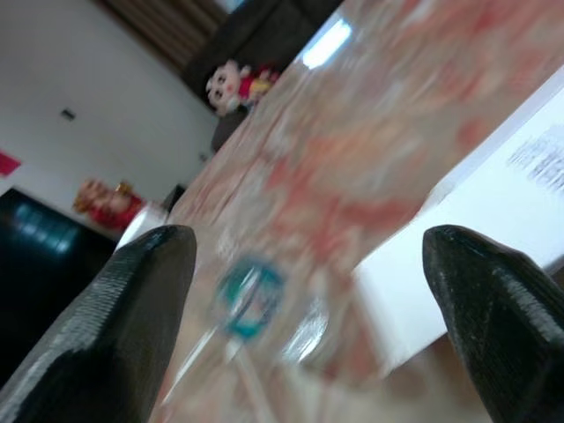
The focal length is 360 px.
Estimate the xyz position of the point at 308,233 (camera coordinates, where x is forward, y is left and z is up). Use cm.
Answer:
(32.8, -2.3, -2.0)

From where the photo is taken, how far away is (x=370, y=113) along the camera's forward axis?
1.206ft

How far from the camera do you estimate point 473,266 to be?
0.251 feet

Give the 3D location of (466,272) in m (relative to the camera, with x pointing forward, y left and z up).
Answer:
(0.080, -0.041, -0.014)

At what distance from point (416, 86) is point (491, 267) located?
29.6cm

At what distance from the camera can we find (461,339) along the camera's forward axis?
0.276ft

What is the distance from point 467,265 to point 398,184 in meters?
0.196

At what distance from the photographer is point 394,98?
346 millimetres

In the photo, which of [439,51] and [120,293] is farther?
[439,51]

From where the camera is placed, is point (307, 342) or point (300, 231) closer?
point (307, 342)

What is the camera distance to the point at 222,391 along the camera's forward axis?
290 mm

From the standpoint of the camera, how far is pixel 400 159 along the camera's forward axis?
28.3cm

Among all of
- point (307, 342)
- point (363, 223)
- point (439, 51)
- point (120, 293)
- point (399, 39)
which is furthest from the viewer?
point (399, 39)

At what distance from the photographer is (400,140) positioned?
29.8cm

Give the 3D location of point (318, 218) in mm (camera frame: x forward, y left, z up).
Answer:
(328, -32, -7)

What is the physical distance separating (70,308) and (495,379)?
0.082 meters

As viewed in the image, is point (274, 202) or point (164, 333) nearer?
point (164, 333)

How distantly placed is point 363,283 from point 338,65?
43.5cm

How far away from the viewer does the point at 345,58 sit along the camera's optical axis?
0.529 metres

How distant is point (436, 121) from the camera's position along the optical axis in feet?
0.899

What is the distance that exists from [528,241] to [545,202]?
1.7 cm

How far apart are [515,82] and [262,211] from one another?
291 millimetres

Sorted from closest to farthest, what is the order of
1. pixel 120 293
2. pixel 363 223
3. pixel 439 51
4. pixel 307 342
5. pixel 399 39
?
1. pixel 120 293
2. pixel 307 342
3. pixel 363 223
4. pixel 439 51
5. pixel 399 39
